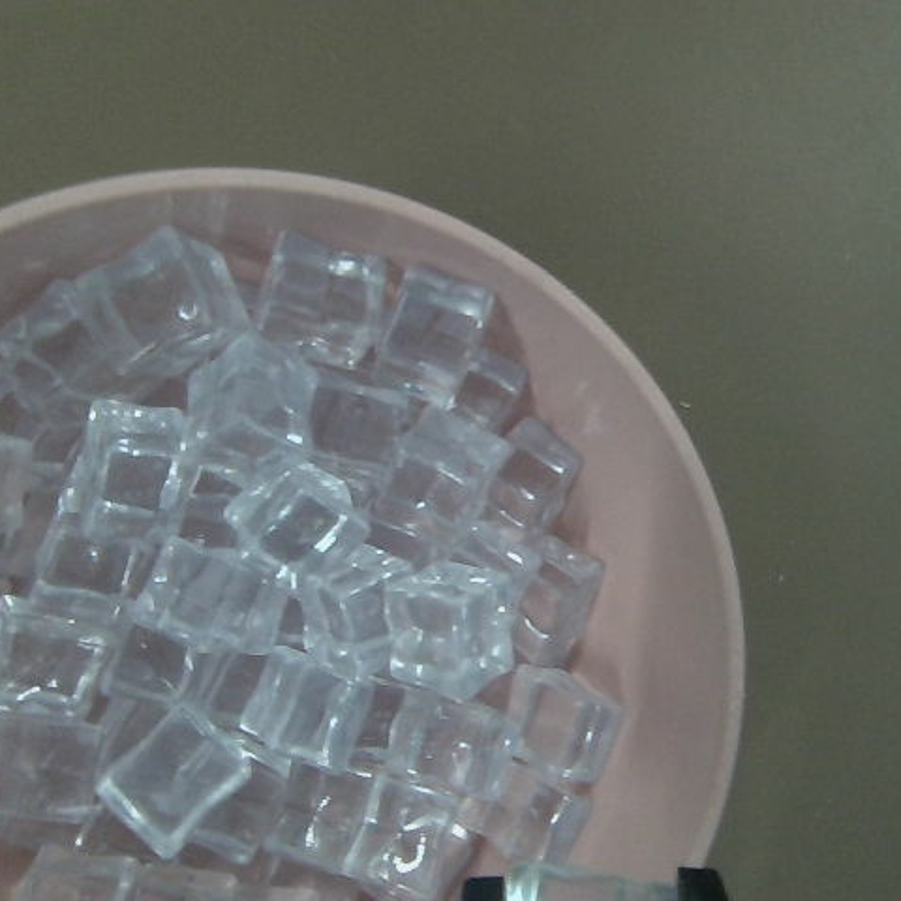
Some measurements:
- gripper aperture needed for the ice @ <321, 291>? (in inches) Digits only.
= 1.0
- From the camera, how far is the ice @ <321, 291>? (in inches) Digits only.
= 7.3
